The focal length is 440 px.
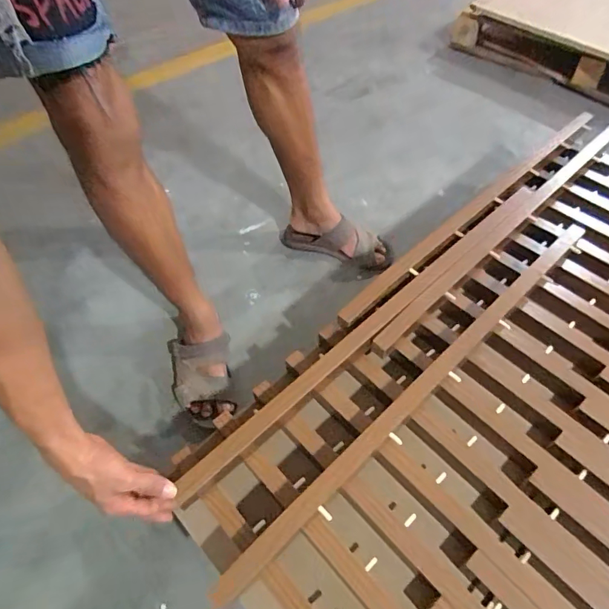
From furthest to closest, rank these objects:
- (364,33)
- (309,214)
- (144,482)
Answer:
(364,33) > (309,214) > (144,482)

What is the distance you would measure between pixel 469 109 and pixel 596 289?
940 millimetres

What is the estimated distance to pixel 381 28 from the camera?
172.2 centimetres

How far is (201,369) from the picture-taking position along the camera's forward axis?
802 millimetres

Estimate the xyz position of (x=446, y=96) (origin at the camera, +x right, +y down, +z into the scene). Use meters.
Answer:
(0.485, -0.705, 1.502)

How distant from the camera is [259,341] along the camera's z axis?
2.958 feet

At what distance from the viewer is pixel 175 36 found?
114.9 cm

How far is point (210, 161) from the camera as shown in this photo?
1.261 metres

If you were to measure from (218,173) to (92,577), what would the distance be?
3.255 ft

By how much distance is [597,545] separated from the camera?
19.80 inches

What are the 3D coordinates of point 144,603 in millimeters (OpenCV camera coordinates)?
(-237, 443, 631)

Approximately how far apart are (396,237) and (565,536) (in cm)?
70.1

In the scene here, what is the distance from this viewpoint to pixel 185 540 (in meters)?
0.691

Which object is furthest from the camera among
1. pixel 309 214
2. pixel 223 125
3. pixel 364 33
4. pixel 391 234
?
pixel 364 33

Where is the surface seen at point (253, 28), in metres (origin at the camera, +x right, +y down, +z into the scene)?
(-0.068, -0.374, 0.616)

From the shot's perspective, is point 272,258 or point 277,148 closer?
point 277,148

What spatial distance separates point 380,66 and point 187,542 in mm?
1574

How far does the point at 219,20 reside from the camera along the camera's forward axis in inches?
24.33

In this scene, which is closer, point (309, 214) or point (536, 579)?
point (536, 579)

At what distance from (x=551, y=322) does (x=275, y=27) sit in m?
0.612

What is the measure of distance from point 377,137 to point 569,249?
0.824 metres

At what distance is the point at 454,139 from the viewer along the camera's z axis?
4.495 feet

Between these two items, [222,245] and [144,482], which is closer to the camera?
[144,482]
